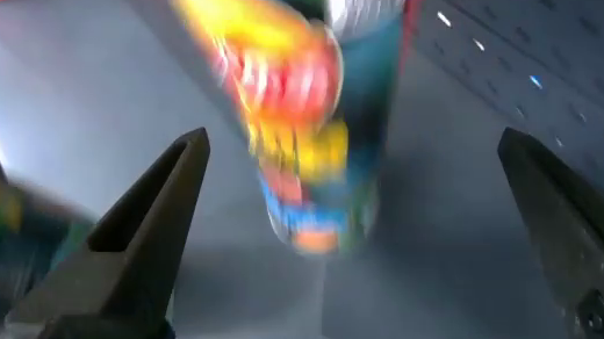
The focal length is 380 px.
Could you estimate how far the surface at 477,275 is from the camera? I need it in centimetres. Just the number.
Answer: 20.8
Could you estimate how far the surface at 522,84 is from the camera? I need it in centimetres. Just the number.
Answer: 23.1
Could you estimate how far the surface at 462,224 is from the camera? I need it in centimetres. Just the number.
Answer: 22.2
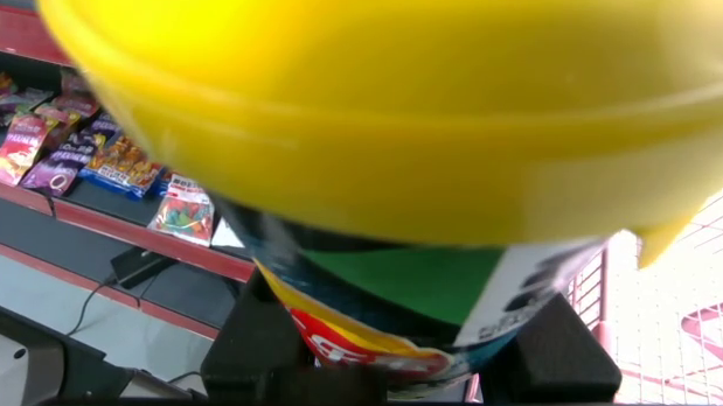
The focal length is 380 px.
Could you estimate how far the surface at 23,114 is from the camera? I need it in centimetres. Just the number.
Answer: 82.2
Could you estimate how far the surface at 30,233 is from the camera? I need it in centimetres. Just the number.
Answer: 113.1
Could you estimate how far the surface at 80,260 is from the camera? I need it in centimetres. Just the number.
Answer: 108.6
